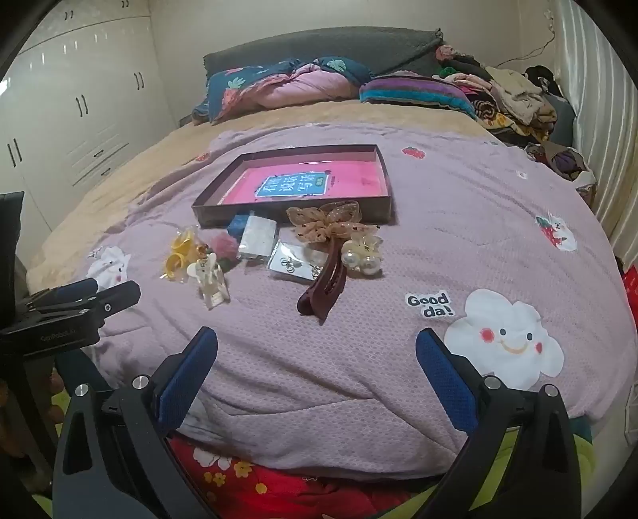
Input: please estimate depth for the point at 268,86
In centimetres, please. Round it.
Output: Approx. 109 centimetres.
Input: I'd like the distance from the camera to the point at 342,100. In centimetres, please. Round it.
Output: Approx. 121 centimetres.
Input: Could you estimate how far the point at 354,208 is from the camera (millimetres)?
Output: Approx. 302 millimetres.
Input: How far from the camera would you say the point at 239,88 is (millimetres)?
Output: Approx. 1070 millimetres.
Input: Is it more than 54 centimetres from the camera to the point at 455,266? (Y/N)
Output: N.
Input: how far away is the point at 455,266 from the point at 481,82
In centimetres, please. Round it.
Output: Approx. 172 centimetres.
